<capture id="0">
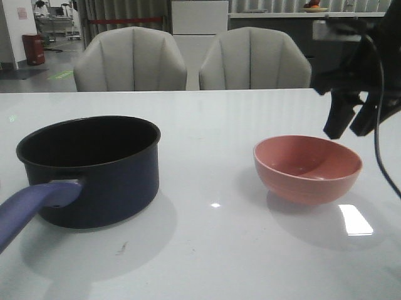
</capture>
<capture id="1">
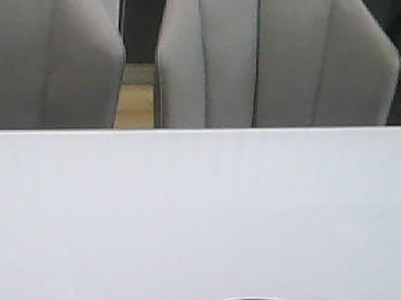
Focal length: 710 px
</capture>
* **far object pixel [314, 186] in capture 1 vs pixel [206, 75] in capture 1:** pixel [206, 75] in capture 1
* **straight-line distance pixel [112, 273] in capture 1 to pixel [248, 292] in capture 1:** 0.116 meters
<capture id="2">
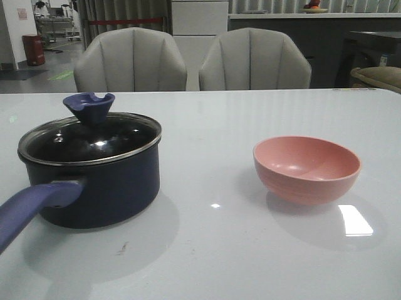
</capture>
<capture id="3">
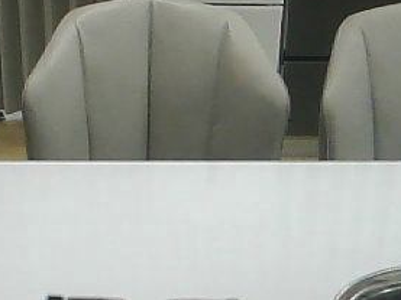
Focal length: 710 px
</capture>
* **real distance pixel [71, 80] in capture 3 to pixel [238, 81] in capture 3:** 0.302 meters
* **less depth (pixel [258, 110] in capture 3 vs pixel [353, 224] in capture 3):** pixel [353, 224] in capture 3
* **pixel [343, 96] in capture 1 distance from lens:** 1.382 meters
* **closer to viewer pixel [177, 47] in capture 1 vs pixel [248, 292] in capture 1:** pixel [248, 292] in capture 1
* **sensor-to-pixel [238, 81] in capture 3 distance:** 1.301 meters
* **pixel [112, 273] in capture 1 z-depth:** 0.595 meters
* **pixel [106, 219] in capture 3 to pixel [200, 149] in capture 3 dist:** 0.645 meters
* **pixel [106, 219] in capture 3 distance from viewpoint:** 0.710 meters
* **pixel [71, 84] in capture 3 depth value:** 1.275 meters
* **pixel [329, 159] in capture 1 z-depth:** 0.889 meters
